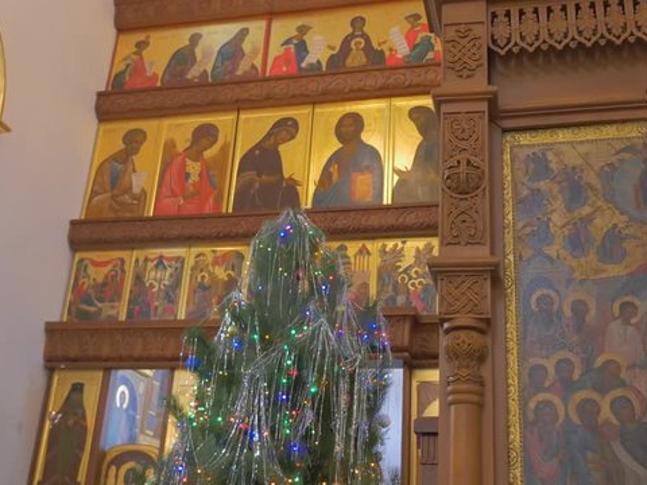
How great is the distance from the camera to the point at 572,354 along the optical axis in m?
3.29

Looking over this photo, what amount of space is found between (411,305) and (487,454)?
227 inches

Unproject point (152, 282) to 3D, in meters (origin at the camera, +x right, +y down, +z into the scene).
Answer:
(-2.15, 0.50, 9.92)

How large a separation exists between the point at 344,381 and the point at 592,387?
114 inches

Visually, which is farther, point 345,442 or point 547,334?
point 345,442

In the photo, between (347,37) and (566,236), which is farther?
(347,37)

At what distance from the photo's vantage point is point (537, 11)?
12.5 ft

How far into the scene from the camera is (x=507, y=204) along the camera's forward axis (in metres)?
3.60

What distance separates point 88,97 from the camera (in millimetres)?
11119

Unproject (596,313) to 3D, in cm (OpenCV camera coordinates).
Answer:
(119, 31, 335)

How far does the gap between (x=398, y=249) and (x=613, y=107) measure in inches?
223

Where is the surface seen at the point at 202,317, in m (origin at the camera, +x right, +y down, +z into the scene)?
(-1.45, 0.90, 9.47)

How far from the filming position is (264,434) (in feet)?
18.2

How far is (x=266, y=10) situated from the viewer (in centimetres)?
1132

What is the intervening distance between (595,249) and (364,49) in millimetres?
7693

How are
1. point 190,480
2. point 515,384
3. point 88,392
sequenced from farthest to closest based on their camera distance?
1. point 88,392
2. point 190,480
3. point 515,384

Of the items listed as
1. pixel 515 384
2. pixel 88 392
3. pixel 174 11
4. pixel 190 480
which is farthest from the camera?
pixel 174 11

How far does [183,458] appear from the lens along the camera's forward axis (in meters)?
5.98

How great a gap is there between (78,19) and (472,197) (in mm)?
9001

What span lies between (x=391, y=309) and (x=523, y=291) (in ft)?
16.9

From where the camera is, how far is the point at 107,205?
1065 centimetres

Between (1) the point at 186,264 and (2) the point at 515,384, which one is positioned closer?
(2) the point at 515,384

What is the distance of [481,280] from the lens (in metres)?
3.33
